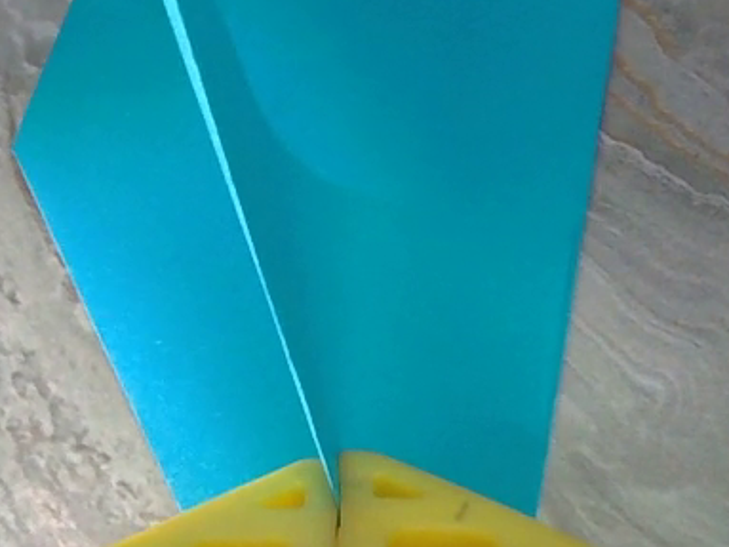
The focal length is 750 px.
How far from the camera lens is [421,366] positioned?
105mm

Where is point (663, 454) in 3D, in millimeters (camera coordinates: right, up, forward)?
(39, -23, 100)

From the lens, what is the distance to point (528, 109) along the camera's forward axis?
0.110 metres

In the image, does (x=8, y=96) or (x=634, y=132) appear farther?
(x=8, y=96)

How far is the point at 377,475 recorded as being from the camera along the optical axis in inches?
3.39

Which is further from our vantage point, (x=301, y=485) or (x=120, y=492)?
(x=120, y=492)

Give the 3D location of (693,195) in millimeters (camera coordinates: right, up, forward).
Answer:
(46, 11, 106)

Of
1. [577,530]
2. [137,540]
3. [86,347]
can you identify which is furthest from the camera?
[86,347]

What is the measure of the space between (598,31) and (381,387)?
0.207 feet

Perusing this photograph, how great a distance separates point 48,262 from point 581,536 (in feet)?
0.305

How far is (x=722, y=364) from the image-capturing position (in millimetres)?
100

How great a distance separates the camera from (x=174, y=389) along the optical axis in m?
0.116

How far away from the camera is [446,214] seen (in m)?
0.108

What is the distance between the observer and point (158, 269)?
121 mm

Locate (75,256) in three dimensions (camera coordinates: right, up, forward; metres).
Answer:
(-0.049, 0.003, 0.124)

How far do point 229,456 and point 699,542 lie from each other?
2.53 inches

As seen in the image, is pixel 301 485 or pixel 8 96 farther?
pixel 8 96

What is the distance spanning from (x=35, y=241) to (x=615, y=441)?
9.8 cm

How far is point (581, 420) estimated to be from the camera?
4.04 inches

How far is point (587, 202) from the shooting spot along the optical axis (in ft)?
0.356

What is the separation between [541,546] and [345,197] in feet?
0.178

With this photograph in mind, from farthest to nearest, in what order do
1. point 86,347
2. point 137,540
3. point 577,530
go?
1. point 86,347
2. point 577,530
3. point 137,540

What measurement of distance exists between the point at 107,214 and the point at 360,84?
49mm
